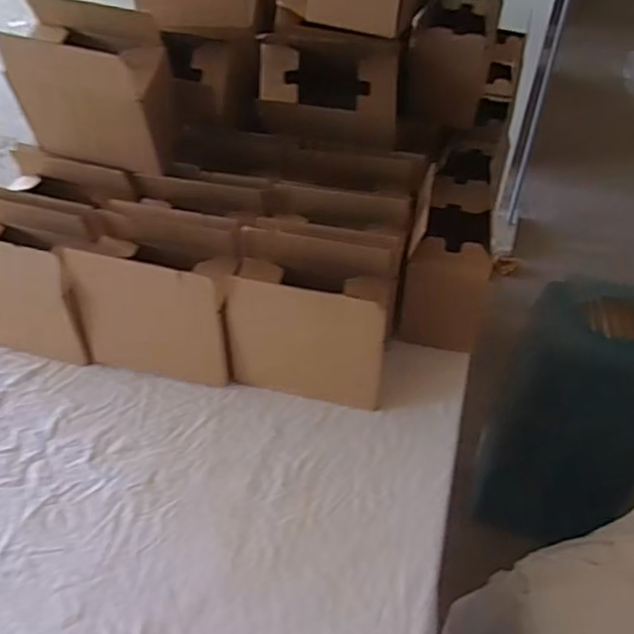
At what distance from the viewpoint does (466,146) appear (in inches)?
52.42

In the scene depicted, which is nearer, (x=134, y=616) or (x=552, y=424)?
(x=134, y=616)

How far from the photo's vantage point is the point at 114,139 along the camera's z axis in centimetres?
104.4

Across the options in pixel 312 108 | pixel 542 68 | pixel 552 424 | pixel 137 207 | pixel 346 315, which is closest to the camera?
pixel 346 315

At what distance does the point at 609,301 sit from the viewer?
140.8 centimetres

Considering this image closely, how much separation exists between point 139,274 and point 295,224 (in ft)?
0.781

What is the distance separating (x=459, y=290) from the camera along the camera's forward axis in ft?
3.385

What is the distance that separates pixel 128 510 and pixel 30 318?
33.4 centimetres

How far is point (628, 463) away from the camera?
1.330 m

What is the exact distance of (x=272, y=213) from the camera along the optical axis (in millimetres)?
1060

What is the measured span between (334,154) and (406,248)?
0.842 feet

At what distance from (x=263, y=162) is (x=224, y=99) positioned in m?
0.164

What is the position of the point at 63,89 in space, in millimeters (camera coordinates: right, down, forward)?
(-403, -361, 999)

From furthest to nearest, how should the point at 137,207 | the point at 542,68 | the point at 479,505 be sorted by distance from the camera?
the point at 542,68 > the point at 479,505 > the point at 137,207

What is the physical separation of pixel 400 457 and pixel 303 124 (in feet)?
1.932

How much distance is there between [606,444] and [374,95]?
88.8 cm

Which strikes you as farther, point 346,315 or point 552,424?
point 552,424

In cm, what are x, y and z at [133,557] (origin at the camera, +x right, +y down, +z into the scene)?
(-22.9, 30.1, 78.6)

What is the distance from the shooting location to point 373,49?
1.043 meters

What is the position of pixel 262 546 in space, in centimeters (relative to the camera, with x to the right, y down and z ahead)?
(-6.9, 29.2, 79.9)

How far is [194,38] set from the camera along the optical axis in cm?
108.7

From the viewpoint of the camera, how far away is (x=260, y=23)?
3.979 ft

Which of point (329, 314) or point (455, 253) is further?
point (455, 253)
